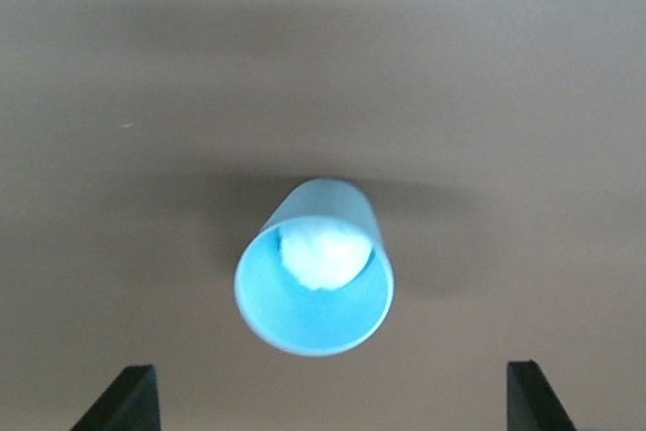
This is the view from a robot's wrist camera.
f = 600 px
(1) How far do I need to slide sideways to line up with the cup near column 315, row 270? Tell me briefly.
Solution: Close to 21mm to the left.
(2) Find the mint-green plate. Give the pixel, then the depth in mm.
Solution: I can't spot any mint-green plate.
